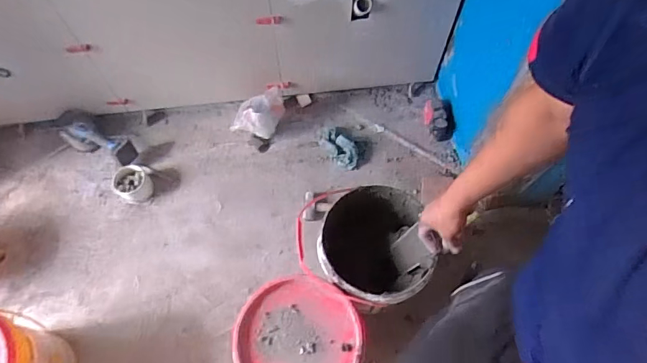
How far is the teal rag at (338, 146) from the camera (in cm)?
162.4
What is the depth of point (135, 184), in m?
1.486
